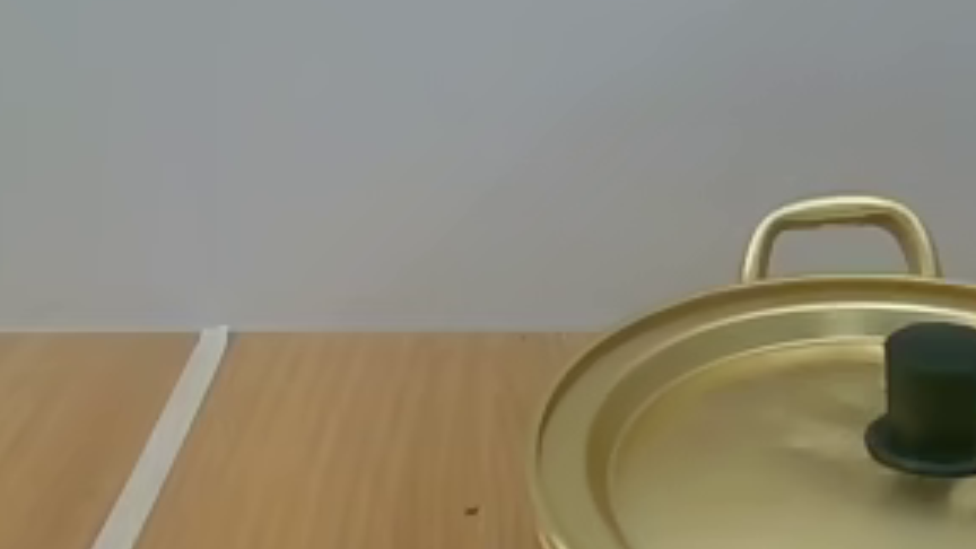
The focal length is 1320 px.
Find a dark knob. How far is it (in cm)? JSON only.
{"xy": [943, 364], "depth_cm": 26.3}
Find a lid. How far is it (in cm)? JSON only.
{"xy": [899, 499], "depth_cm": 26.5}
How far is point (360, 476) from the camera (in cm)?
41.5
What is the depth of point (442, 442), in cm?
43.2
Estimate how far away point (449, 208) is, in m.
0.47
